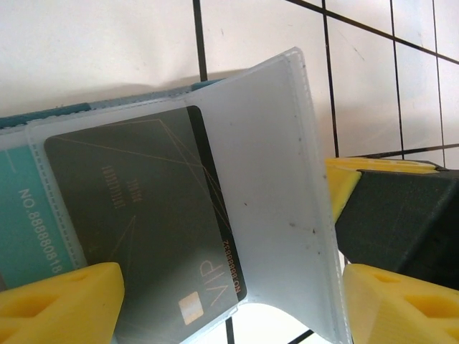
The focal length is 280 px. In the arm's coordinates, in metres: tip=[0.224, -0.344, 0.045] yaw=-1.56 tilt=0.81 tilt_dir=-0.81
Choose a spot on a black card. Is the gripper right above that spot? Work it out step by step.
Black card: pixel (143, 215)
Going straight down, the gripper lands at: (191, 260)
Gap right in the picture ≈ -0.020 m
Gap up in the picture ≈ 0.019 m
Picture right, in the arm's axes = (cos(yaw), sin(yaw)) = (cos(-1.56), sin(-1.56)) = (0.011, -1.000)
Picture up, in the arm's axes = (-sin(yaw), cos(yaw)) = (1.000, 0.011)
Move = gap right * picture right + gap up * picture up = -0.020 * (0.011, -1.000) + 0.019 * (1.000, 0.011) = (0.019, 0.020) m
Goal = tip + move = (0.224, -0.344) + (0.019, 0.020) = (0.243, -0.324) m
Length of the move = sqrt(0.019^2 + 0.020^2) = 0.028 m
Lined up (within 0.02 m)? 0.028 >= 0.02, so no
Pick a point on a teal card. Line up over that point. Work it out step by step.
Teal card: pixel (29, 215)
Going straight down, the gripper lands at: (191, 260)
Gap right in the picture ≈ -0.055 m
Gap up in the picture ≈ 0.021 m
Picture right, in the arm's axes = (cos(yaw), sin(yaw)) = (cos(-1.56), sin(-1.56)) = (0.011, -1.000)
Picture up, in the arm's axes = (-sin(yaw), cos(yaw)) = (1.000, 0.011)
Move = gap right * picture right + gap up * picture up = -0.055 * (0.011, -1.000) + 0.021 * (1.000, 0.011) = (0.020, 0.055) m
Goal = tip + move = (0.224, -0.344) + (0.020, 0.055) = (0.244, -0.289) m
Length of the move = sqrt(0.020^2 + 0.055^2) = 0.059 m
Lined up before moving (within 0.02 m)? 0.059 >= 0.02, so no
